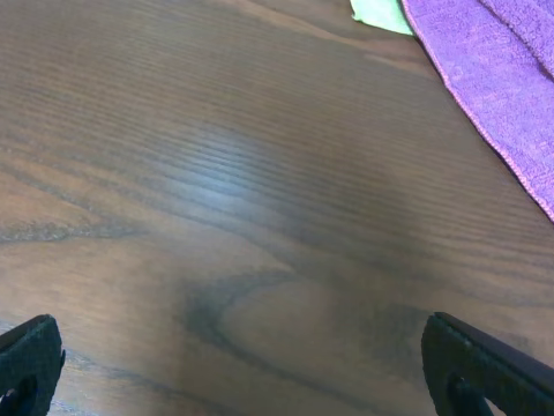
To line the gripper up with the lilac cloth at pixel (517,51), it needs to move 22 centimeters to the right.
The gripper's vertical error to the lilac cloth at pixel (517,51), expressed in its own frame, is 6 centimeters up.
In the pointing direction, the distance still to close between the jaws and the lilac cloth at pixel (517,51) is 25 centimeters.
